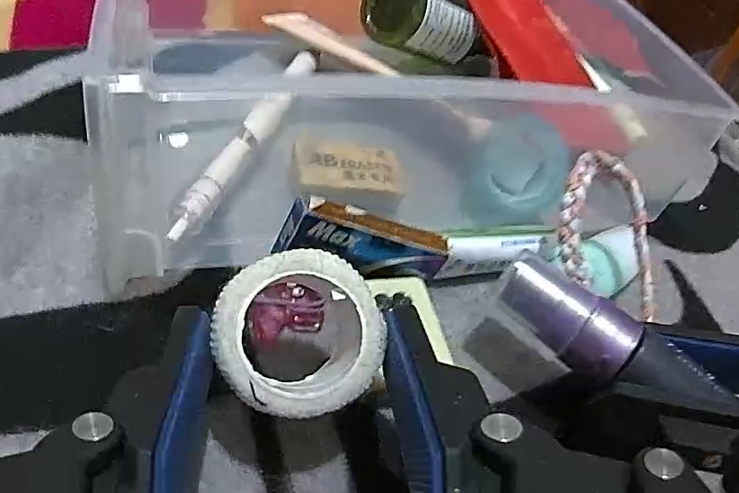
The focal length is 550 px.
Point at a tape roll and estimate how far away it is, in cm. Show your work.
Pixel: (346, 375)
Edge pixels: (223, 376), (371, 294)
Apparent size = √((371 − 223)² + (376 − 294)²) = 169 px
True size ≈ 3.7 cm
Distance from the camera = focal length × true size / apparent size = 550 × 3.7 / 169 = 12.0 cm
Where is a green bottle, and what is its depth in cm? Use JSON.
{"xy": [401, 10], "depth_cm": 25.1}
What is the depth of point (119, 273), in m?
0.16
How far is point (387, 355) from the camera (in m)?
0.11
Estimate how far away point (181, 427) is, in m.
0.08
